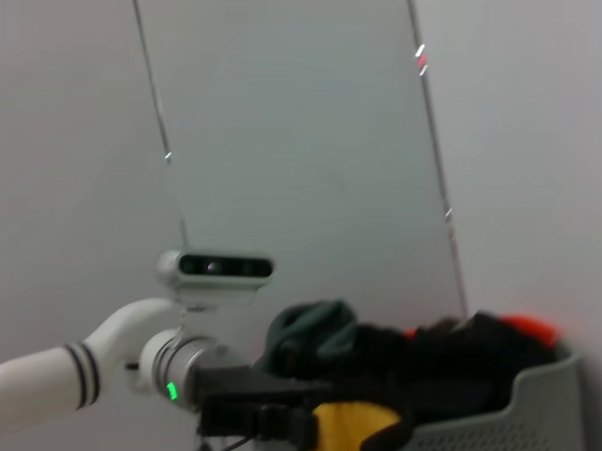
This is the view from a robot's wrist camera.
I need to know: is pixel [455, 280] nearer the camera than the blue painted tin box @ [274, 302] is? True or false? no blue painted tin box in view
